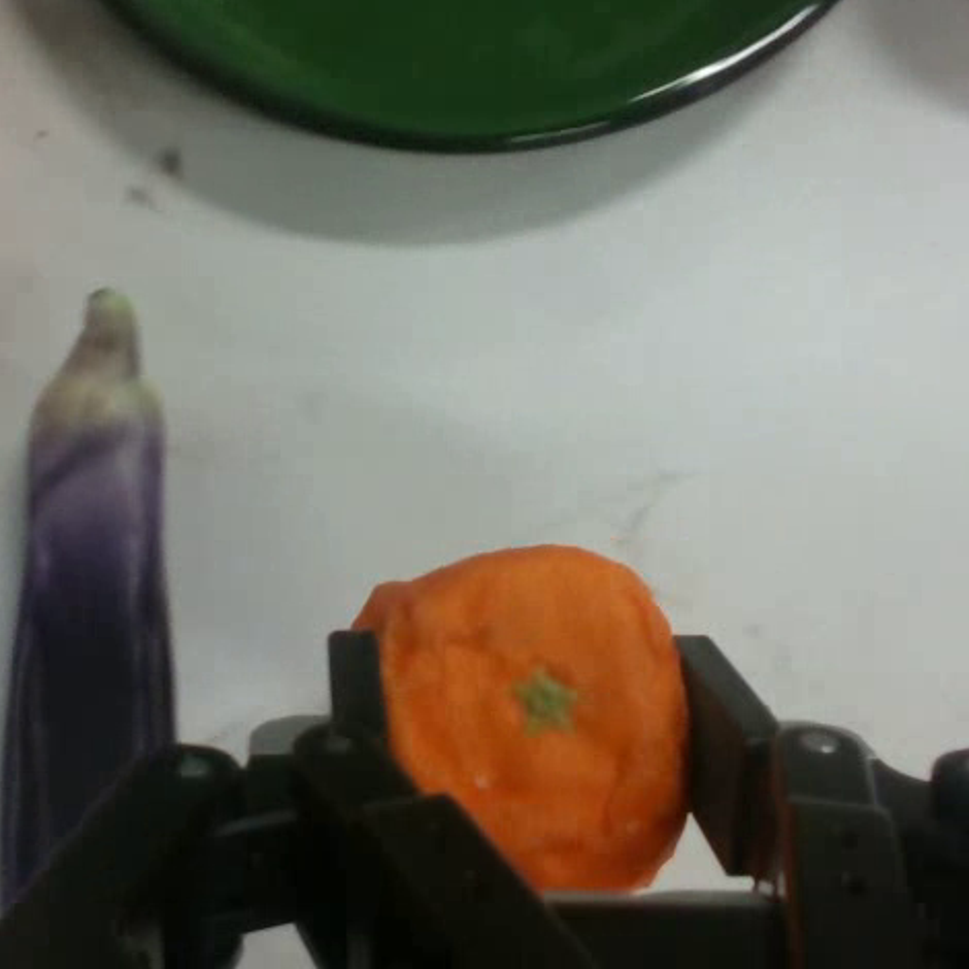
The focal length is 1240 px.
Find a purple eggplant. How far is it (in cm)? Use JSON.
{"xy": [91, 706], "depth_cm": 25.4}
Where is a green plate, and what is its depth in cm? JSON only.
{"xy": [407, 62], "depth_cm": 30.4}
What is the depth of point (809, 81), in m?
0.30
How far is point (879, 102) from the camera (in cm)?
30.0
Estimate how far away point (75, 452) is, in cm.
26.3
